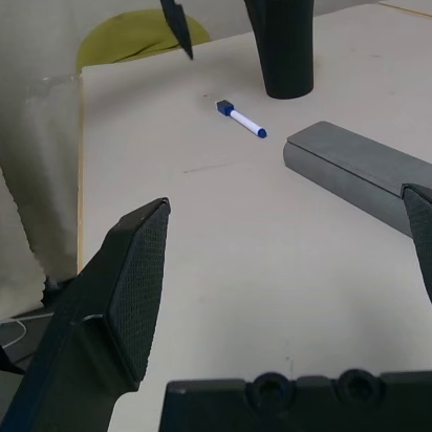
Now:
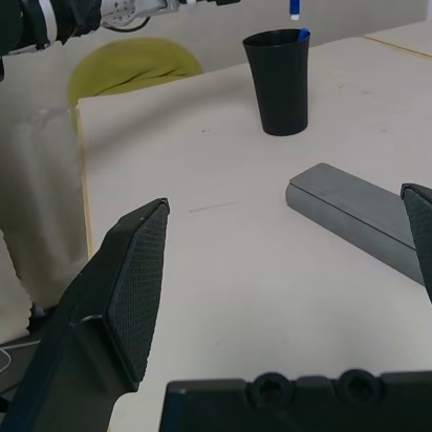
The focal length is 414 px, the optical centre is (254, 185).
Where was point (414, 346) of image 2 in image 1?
[411, 306]
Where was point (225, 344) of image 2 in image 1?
[209, 301]
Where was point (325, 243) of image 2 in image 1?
[322, 203]
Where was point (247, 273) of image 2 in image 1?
[239, 231]
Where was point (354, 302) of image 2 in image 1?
[349, 261]
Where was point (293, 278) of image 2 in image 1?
[285, 236]
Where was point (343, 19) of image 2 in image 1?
out of view
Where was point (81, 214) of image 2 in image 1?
hidden
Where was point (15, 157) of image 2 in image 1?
[26, 131]
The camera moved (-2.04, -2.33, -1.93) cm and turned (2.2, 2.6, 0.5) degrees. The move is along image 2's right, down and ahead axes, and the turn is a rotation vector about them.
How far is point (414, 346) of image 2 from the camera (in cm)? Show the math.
Same point in image 1: (411, 306)
Lens distortion: small
With the camera's turn undone = (411, 306) rotated by (-2.2, -2.6, -0.5) degrees = (393, 320)
Parallax in y = 320 - 346 = -26 px
Pixels from centre = 320 - 185 = 135 px
Depth = (focal length * move down - pixels from centre * move ahead) / parallax = (414 * (-2.33) - 135 * (-1.93)) / (-26) = (-964.62 - (-260.55)) / (-26) = -704.07 / (-26) = 27.1 cm
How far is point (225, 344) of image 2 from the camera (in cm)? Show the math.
Same point in image 1: (209, 301)
Lens distortion: small
With the camera's turn undone = (209, 301) rotated by (-2.2, -2.6, -0.5) degrees = (190, 320)
Parallax in x = 190 - 225 = -35 px
Pixels from centre = 190 - 254 = -64 px
Depth = (focal length * move right - pixels from centre * move ahead) / parallax = (414 * (-2.04) - (-64) * (-1.93)) / (-35) = (-844.56 - 123.52) / (-35) = -968.08 / (-35) = 27.7 cm
